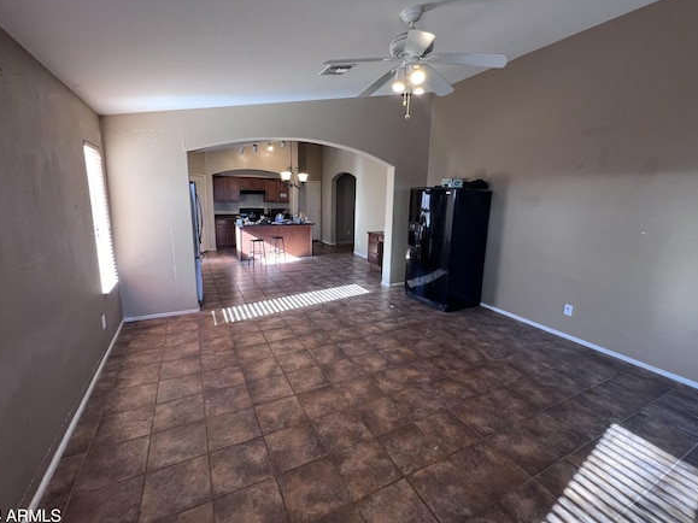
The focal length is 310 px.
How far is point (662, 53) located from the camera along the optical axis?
8.79 feet

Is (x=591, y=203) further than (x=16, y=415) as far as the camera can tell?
Yes

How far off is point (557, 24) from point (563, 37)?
45 cm

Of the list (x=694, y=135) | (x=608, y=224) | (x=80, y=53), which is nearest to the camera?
(x=80, y=53)

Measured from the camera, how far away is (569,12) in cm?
275

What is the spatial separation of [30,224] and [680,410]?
462 centimetres

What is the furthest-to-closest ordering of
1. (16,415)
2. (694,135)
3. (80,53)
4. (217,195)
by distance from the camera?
(217,195) → (694,135) → (80,53) → (16,415)

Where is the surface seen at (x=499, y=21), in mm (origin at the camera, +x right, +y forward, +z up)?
(1319, 2689, 2103)

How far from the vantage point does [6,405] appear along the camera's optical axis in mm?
1467

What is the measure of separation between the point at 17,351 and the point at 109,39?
5.93 ft

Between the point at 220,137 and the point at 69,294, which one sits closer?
the point at 69,294

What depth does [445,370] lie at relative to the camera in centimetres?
295

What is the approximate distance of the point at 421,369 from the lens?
2961mm

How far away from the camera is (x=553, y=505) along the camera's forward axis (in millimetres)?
1681

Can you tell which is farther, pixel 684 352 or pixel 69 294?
pixel 684 352

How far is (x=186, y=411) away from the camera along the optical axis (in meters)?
2.37

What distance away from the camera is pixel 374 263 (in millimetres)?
6924

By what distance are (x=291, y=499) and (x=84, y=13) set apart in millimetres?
2715

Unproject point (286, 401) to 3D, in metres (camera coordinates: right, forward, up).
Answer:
(-0.48, 2.48, -1.09)

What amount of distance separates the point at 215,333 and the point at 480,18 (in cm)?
403

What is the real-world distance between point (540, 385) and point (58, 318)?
12.1ft

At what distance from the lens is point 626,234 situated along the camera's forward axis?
3.06 meters

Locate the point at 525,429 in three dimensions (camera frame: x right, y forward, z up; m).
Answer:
(1.23, 2.22, -1.17)
